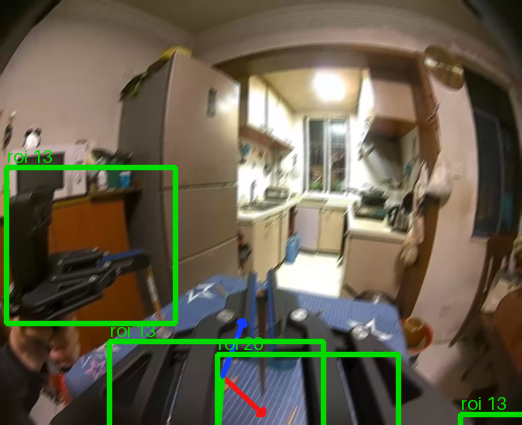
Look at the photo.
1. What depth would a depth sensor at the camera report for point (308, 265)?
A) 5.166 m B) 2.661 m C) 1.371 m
B)
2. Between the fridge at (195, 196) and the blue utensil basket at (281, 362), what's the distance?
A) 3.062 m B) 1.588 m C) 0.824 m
C)
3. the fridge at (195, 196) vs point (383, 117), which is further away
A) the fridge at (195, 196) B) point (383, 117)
B)
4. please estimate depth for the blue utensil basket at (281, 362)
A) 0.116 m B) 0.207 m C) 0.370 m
C)
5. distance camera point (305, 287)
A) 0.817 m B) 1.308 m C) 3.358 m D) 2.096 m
D)
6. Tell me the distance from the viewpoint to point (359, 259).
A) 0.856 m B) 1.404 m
B)
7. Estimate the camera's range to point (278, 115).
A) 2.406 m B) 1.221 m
A)
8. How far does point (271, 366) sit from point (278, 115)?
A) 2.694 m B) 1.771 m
A)
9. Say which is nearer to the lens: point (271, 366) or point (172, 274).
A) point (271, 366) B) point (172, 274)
A)
